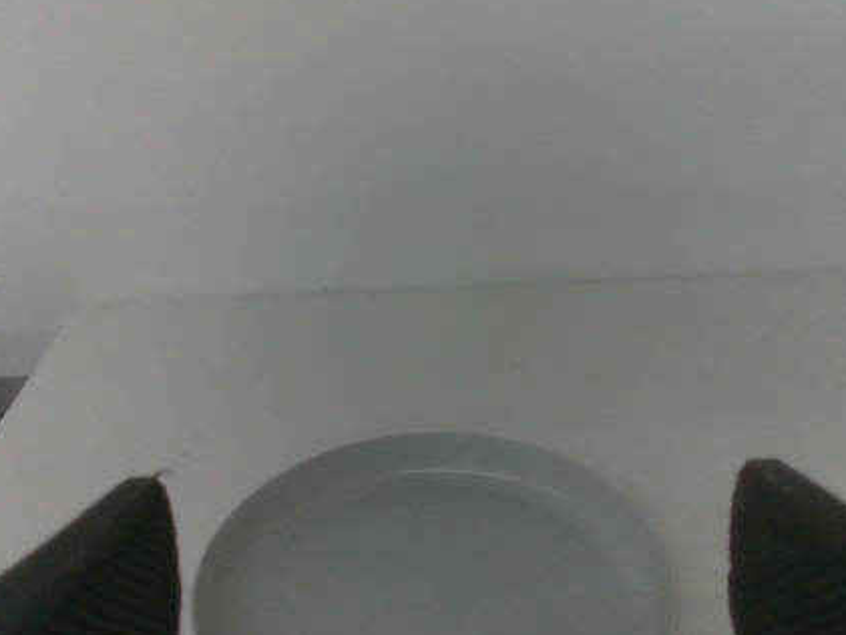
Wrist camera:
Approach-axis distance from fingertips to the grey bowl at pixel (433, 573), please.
224mm
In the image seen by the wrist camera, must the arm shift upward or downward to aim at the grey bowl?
down
